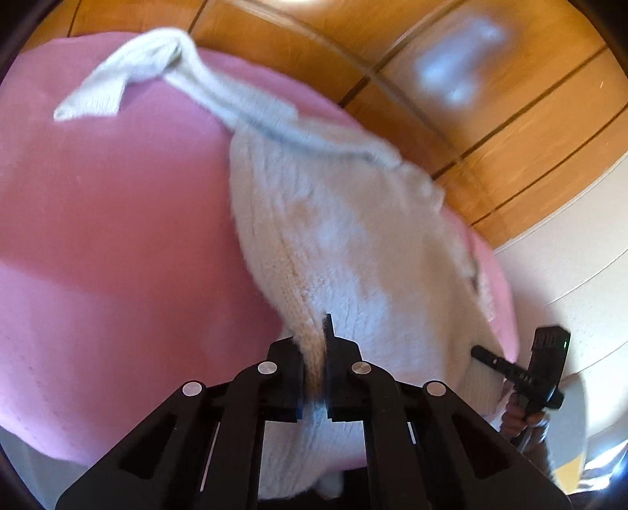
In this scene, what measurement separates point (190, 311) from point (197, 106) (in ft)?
0.754

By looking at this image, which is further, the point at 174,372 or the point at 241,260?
the point at 241,260

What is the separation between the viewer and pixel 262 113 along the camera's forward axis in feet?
0.767

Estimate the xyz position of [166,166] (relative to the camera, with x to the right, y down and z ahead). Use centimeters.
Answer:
(-12.1, -7.9, 16.1)

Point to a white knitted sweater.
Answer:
(333, 235)

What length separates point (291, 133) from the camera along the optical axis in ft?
0.809

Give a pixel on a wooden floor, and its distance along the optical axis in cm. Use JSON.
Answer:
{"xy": [491, 130], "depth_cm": 50.9}

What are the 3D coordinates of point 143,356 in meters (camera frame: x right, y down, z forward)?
(-0.093, 0.051, 0.101)

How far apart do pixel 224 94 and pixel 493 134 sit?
2.452ft

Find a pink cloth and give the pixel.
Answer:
(97, 235)

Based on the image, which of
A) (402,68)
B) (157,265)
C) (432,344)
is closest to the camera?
(157,265)

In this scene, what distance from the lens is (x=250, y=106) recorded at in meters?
0.228

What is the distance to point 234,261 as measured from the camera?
16.5 cm

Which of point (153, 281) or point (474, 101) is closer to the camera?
point (153, 281)

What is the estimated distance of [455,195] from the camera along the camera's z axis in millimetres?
776

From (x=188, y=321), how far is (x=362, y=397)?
0.353 feet

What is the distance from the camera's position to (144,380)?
0.095 metres

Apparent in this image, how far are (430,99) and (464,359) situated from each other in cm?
58.5

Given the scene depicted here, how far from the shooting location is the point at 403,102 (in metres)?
0.479

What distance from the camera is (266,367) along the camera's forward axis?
80 mm
